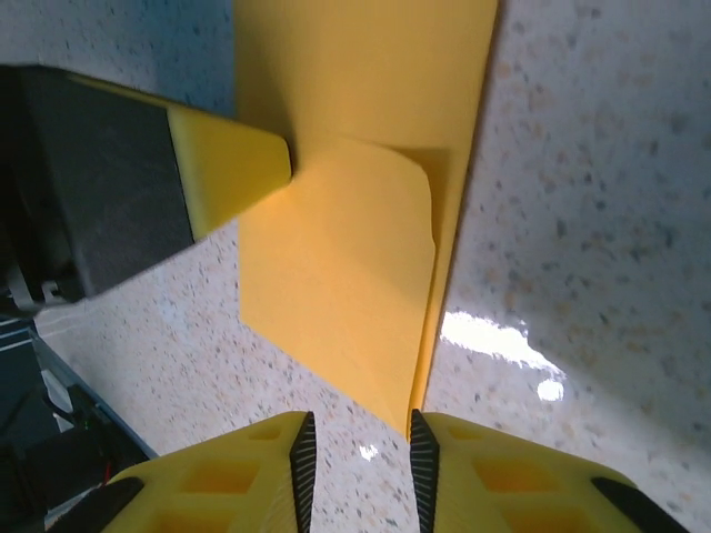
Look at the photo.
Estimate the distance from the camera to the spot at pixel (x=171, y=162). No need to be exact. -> 0.11m
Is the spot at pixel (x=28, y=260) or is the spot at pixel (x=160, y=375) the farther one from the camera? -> the spot at pixel (x=160, y=375)
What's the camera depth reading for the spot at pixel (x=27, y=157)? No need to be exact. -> 0.11m
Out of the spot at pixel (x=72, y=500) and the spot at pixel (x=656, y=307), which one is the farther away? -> the spot at pixel (x=72, y=500)
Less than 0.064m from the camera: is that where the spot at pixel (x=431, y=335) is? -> no
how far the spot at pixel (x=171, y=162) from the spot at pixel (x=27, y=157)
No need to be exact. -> 0.04m
